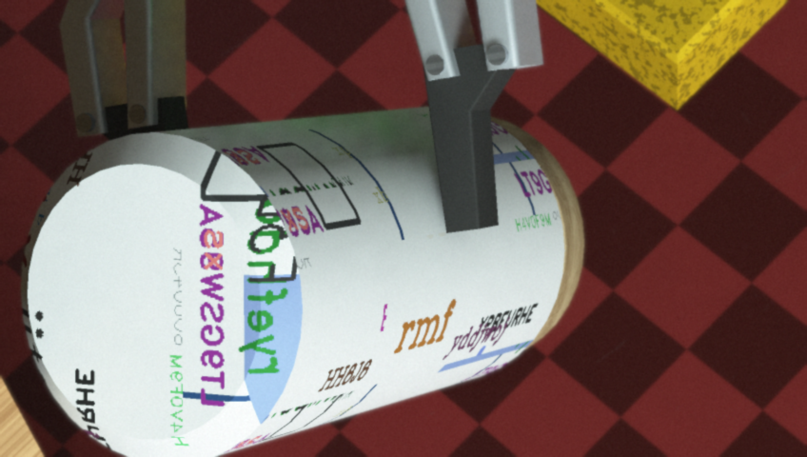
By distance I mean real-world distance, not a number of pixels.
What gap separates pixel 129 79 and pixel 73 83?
0.054ft

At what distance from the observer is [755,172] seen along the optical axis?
1.62 m

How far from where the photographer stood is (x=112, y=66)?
63.1cm

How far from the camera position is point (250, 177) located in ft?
1.75

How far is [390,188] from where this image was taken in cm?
57.6

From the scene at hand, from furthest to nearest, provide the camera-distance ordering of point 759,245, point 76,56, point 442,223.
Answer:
1. point 759,245
2. point 76,56
3. point 442,223

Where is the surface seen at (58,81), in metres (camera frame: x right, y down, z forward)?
(-0.218, -0.093, 1.694)

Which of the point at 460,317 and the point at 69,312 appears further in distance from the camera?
the point at 460,317

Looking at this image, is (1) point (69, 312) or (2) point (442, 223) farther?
(2) point (442, 223)

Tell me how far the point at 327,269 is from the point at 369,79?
1138mm

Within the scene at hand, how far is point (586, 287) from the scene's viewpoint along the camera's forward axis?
1596 mm

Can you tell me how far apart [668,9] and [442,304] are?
20.7cm

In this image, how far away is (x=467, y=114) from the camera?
1.912ft

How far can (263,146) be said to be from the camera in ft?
1.81

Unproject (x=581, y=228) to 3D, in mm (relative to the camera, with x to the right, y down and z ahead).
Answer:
(44, 0, 659)

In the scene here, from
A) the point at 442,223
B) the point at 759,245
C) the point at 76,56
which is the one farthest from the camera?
the point at 759,245

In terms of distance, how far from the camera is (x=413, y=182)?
58.6 cm

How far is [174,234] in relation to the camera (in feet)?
1.76

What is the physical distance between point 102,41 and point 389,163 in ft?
0.28

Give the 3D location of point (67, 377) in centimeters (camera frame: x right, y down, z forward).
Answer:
(-6.9, 3.1, 55.1)

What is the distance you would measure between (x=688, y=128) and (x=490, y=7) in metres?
1.07

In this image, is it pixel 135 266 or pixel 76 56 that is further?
pixel 76 56

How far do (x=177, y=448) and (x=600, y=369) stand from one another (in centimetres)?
104.1
